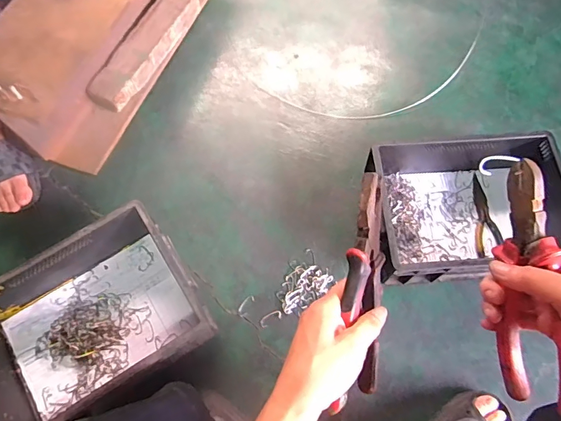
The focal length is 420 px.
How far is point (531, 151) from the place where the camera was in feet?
2.491

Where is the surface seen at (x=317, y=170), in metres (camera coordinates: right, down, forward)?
(0.078, -0.085, 0.873)

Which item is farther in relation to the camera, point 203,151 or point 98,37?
point 203,151

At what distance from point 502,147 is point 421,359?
0.416 m

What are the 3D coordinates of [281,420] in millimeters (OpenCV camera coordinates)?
(1, 150, 295)

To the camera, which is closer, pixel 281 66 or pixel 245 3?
pixel 281 66

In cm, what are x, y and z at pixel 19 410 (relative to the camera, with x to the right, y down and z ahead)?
(-40.8, 31.2, 65.1)

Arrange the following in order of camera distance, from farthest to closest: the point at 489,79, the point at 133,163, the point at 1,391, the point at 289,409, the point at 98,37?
the point at 489,79
the point at 133,163
the point at 98,37
the point at 1,391
the point at 289,409

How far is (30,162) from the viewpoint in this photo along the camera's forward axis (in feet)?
2.766

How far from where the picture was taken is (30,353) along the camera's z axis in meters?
0.712

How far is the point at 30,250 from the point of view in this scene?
800 mm

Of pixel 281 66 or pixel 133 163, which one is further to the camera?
pixel 281 66

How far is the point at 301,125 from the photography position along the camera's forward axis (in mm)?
908

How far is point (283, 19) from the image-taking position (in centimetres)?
105.8

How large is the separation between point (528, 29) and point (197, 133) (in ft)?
2.806

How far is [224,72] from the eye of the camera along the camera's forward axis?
38.36 inches

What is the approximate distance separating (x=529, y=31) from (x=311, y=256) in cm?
81.2

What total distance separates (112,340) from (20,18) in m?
0.598

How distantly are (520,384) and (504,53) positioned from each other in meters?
0.912

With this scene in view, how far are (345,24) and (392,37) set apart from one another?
0.121 m

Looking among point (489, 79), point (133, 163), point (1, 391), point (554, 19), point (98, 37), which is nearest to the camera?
point (1, 391)

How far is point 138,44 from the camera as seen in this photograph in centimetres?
91.8

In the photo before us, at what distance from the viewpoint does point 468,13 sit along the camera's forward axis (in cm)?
102.0
